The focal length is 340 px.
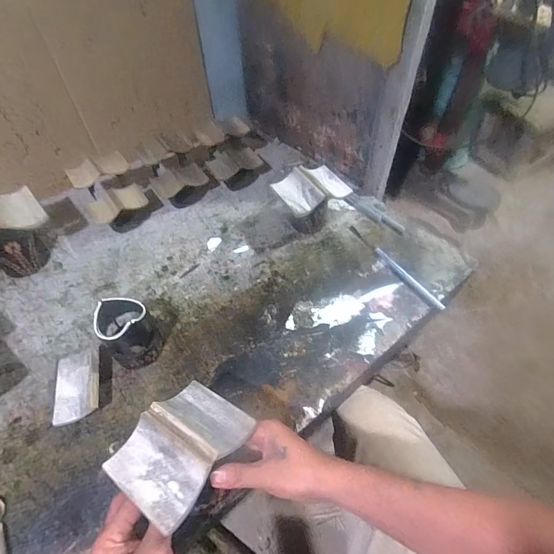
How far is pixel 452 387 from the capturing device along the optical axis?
98.1 centimetres

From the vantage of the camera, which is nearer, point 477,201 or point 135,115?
point 135,115

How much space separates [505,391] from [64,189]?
1.238 m

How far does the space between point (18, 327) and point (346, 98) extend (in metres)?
0.723

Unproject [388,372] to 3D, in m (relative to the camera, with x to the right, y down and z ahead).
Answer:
(0.339, 0.291, 1.042)

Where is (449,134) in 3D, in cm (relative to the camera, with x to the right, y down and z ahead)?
(50.5, -41.7, 100.5)

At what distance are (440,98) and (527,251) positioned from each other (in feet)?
1.753

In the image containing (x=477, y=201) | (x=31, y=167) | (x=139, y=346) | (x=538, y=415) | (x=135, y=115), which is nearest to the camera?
(x=139, y=346)

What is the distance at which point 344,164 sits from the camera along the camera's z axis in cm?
77.4

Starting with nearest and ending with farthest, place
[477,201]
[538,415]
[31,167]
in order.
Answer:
1. [31,167]
2. [538,415]
3. [477,201]

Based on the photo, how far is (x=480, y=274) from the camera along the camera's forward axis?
3.391ft

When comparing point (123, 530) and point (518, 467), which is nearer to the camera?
point (123, 530)

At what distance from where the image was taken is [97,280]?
0.632m

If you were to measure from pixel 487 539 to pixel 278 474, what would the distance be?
19.0cm

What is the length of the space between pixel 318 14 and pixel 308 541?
1126mm

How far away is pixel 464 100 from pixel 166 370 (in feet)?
3.307

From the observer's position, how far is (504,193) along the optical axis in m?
1.160

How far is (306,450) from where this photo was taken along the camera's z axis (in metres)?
0.365

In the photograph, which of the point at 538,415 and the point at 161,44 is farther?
the point at 538,415

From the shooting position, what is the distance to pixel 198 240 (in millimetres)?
689

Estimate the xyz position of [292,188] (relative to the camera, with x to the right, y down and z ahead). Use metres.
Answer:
(0.028, -0.165, 0.643)

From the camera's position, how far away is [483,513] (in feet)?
0.997

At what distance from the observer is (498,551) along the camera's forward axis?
28.9 cm
